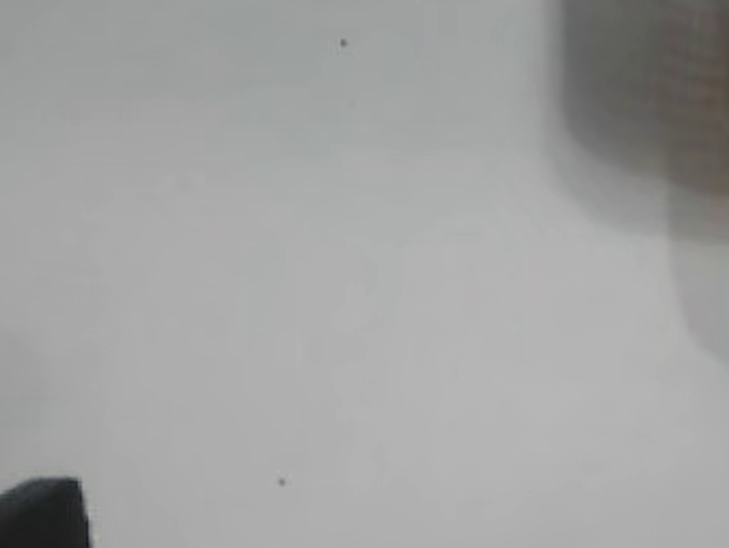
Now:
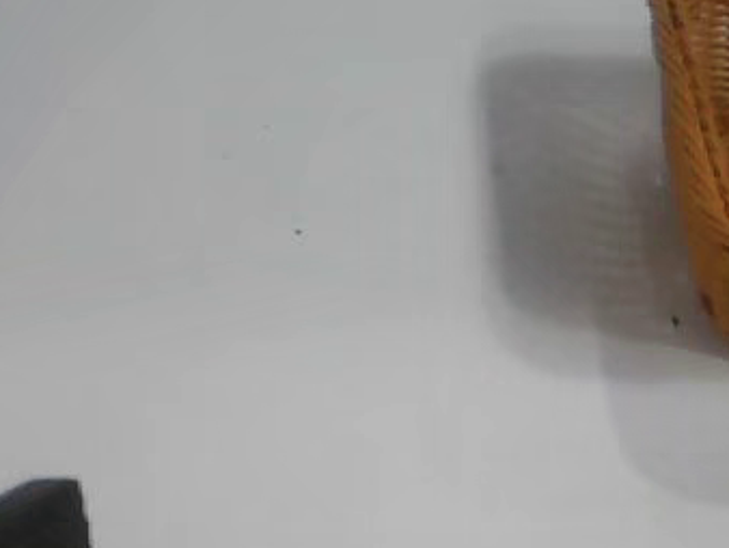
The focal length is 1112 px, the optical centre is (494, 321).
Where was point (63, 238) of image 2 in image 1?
[83, 30]
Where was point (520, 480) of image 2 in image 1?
[569, 341]
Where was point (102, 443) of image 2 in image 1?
[123, 269]
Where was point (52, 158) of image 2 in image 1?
out of view
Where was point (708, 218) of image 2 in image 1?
out of view
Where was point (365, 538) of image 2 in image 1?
[400, 393]
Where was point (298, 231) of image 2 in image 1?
[342, 40]
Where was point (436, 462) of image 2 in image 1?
[480, 316]
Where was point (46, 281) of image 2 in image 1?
[64, 80]
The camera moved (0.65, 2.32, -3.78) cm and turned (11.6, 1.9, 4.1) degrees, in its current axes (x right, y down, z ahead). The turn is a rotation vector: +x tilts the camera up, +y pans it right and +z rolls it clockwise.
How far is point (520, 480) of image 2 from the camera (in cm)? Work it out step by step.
Same point in image 1: (569, 341)
Lens distortion: small
Without the rotation = (569, 341) rotated by (-11.6, -1.9, -4.1) degrees = (543, 565)
Shift in y = 565 - 480 = 85 px
Pixels from centre = 565 - 321 = 244 px
Depth = (focal length × move down - pixels from centre × move ahead) / shift = (1112 × 2.32 - 244 × (-3.78)) / 85 = (2579.84 - (-922.32)) / 85 = 3502.16 / 85 = 41.2 cm
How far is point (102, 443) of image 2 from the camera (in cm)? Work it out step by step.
Same point in image 1: (123, 269)
Lens distortion: small
Without the rotation = (123, 269) rotated by (-11.6, -1.9, -4.1) degrees = (81, 525)
Shift in y = 525 - 443 = 82 px
Pixels from centre = 525 - 321 = 204 px
Depth = (focal length × move down - pixels from centre × move ahead) / shift = (1112 × 2.32 - 204 × (-3.78)) / 82 = (2579.84 - (-771.12)) / 82 = 3350.96 / 82 = 40.9 cm
